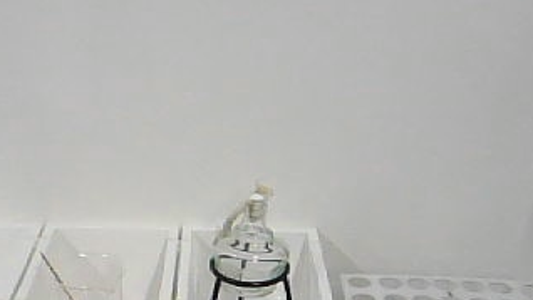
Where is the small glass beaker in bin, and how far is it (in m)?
(93, 285), 0.964 m
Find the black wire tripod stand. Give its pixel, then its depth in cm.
(284, 280), 95.9 cm
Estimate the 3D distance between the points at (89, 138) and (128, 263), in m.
0.15
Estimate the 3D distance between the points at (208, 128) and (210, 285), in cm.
18.9
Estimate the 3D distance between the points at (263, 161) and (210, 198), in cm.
7.5
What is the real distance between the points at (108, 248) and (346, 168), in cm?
28.5
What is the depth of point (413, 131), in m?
0.89
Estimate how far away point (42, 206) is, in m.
0.94
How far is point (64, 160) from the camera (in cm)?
92.0
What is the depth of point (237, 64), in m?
0.87
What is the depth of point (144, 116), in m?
0.90
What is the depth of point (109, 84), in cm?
88.4
